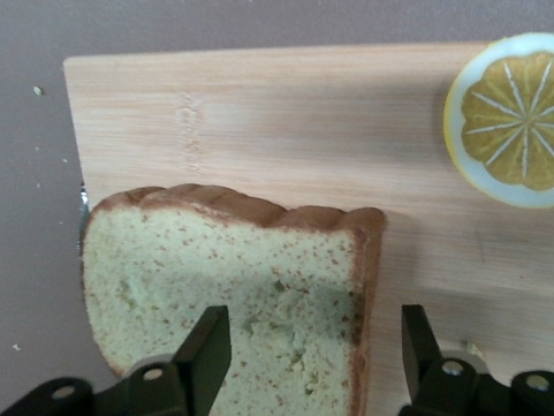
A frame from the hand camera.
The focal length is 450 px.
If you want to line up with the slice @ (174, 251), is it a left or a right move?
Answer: left
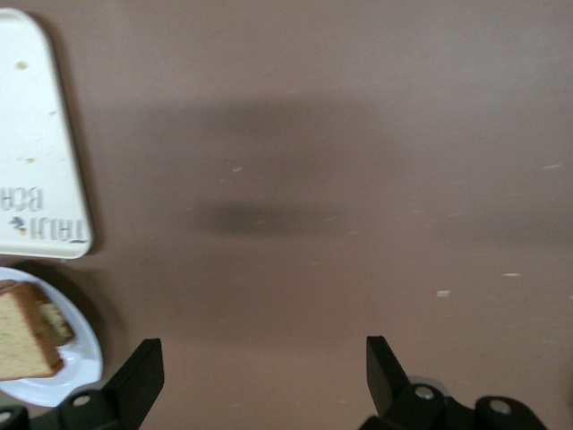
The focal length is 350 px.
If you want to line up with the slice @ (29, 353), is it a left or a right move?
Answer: left
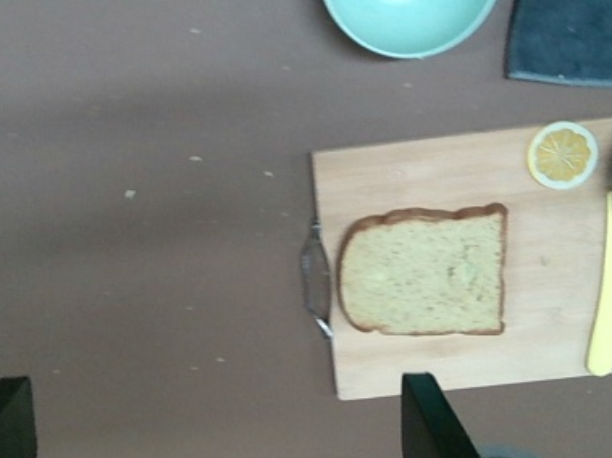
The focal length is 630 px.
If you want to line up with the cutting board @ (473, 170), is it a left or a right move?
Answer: right
